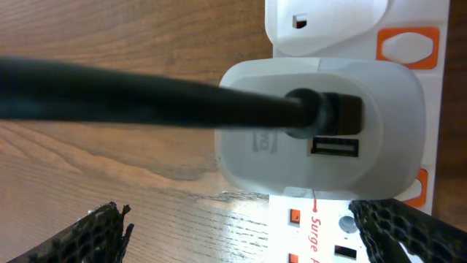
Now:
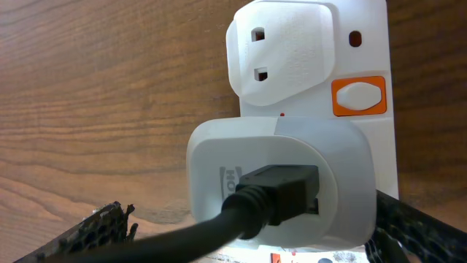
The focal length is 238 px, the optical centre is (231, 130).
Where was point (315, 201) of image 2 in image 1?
[355, 143]
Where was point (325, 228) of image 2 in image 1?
[364, 171]
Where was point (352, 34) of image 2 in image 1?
out of view
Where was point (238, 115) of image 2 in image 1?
hidden
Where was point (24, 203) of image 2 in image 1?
[45, 154]
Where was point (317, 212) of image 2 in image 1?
[355, 155]
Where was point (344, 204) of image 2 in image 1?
[389, 146]
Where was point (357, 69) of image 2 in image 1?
[410, 18]
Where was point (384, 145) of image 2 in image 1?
[428, 104]
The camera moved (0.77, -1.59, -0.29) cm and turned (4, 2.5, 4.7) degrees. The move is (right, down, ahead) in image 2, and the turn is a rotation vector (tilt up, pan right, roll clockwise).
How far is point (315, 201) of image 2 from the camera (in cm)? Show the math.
Same point in image 1: (355, 143)
Lens distortion: small
With the camera's turn undone = (355, 143) rotated by (-4, -2.5, -4.7) degrees = (344, 150)
Parallax in y = 150 - 201 = -51 px
Pixels from centre = 150 - 130 = 20 px
Depth = (focal length * move down - pixels from centre * move ahead) / parallax = (238 * (-1.59) - 20 * (-0.29)) / (-51) = (-378.42 - (-5.8)) / (-51) = -372.62 / (-51) = 7.3 cm
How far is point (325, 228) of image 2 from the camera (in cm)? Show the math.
Same point in image 1: (364, 171)
Lens distortion: small
With the camera's turn undone = (364, 171) rotated by (-4, -2.5, -4.7) degrees = (356, 177)
Parallax in y = 177 - 228 = -51 px
Pixels from centre = 177 - 130 = 47 px
Depth = (focal length * move down - pixels from centre * move ahead) / parallax = (238 * (-1.59) - 47 * (-0.29)) / (-51) = (-378.42 - (-13.63)) / (-51) = -364.79 / (-51) = 7.2 cm
